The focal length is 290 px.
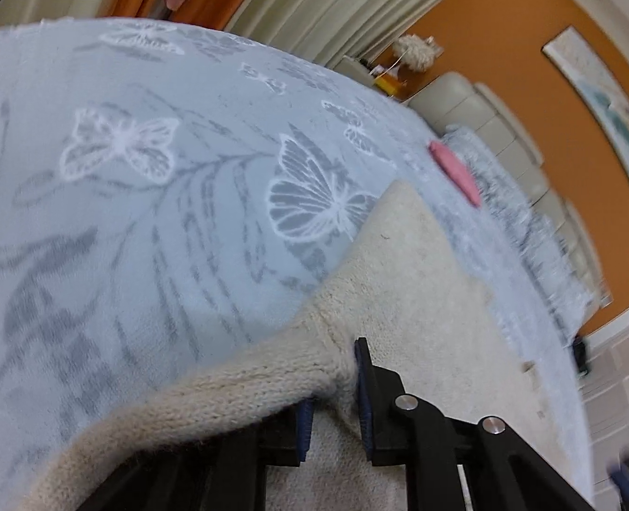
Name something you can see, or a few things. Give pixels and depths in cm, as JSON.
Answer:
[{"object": "light blue butterfly-print bedspread", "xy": [124, 181], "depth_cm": 10.0}, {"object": "cream headboard", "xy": [489, 115], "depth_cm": 126.5}, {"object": "cream knitted sweater", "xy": [409, 298], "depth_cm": 19.1}]

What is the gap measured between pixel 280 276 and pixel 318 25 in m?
1.513

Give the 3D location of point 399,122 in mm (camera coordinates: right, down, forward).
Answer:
(226, -367, 702)

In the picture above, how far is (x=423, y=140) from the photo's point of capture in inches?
31.90

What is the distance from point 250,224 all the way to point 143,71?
0.150 meters

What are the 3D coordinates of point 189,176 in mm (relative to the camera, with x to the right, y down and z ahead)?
(-60, -39, 126)

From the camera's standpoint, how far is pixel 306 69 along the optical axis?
1.389 feet

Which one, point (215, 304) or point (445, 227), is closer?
point (215, 304)

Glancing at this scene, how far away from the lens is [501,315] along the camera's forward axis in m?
0.347

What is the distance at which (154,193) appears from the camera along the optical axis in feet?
0.355

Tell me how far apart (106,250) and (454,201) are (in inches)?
23.65

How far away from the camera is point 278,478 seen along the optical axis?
7.8 centimetres

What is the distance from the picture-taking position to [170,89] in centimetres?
15.4

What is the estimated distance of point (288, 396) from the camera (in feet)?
0.249

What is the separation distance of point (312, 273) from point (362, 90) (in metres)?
0.691

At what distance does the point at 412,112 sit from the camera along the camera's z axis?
1.364 m

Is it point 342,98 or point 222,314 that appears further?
point 342,98

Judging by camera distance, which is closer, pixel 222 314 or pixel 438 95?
pixel 222 314
